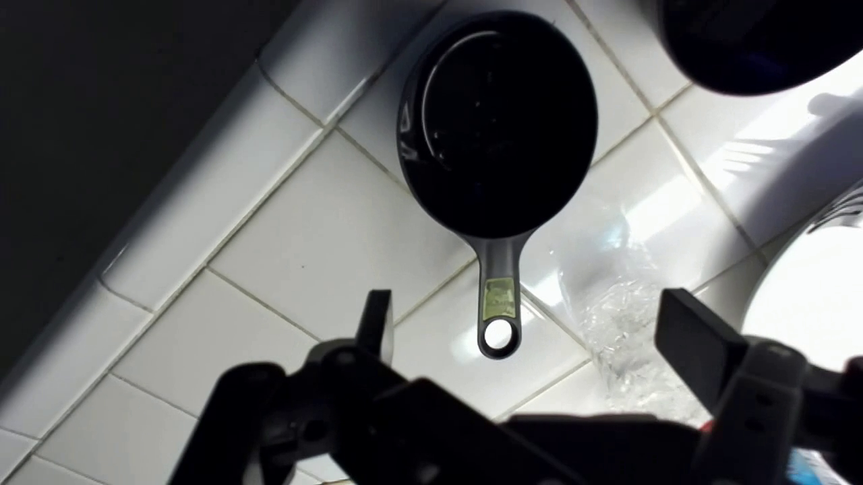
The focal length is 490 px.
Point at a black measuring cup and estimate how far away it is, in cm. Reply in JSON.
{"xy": [499, 122], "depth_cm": 23.1}
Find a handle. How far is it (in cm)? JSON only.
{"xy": [499, 300], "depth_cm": 23.2}
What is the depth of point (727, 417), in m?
0.087
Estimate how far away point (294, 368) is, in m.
0.319
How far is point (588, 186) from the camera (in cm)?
25.8
